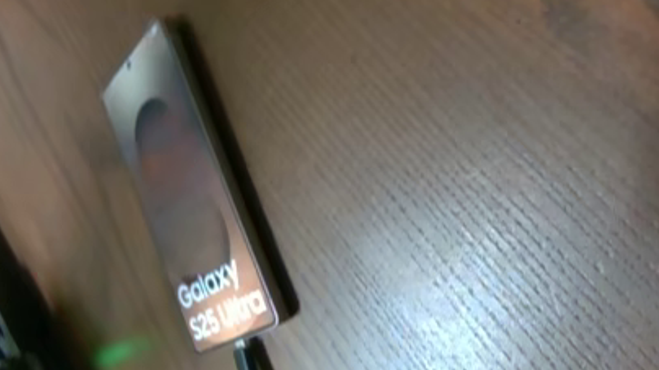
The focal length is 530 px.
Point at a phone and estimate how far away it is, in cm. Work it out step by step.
Position in the image: (207, 243)
Edges: (133, 51), (243, 337)
Apparent span = √((243 - 133)² + (337 - 51)²) = 306 px
Physical span ≈ 15.6 cm
Depth = focal length · physical span / apparent span = 530 · 15.6 / 306 = 27.0 cm
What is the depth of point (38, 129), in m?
0.363
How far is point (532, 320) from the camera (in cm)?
17.8
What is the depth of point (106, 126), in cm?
31.2
